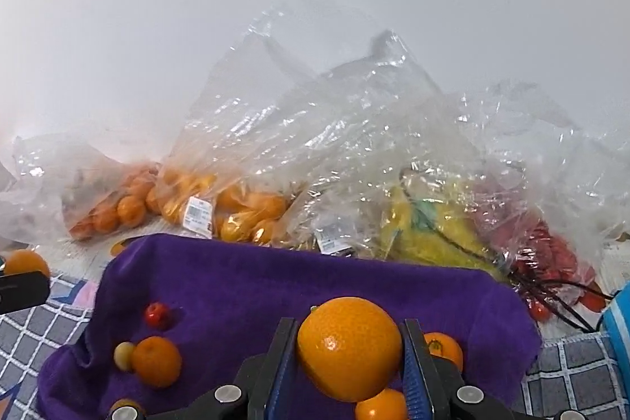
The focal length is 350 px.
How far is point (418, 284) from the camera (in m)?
0.286
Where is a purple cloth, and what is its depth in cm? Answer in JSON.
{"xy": [227, 295], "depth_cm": 30.4}
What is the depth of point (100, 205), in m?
0.366
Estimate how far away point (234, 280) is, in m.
0.310
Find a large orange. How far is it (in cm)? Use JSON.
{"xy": [350, 343], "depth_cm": 9.9}
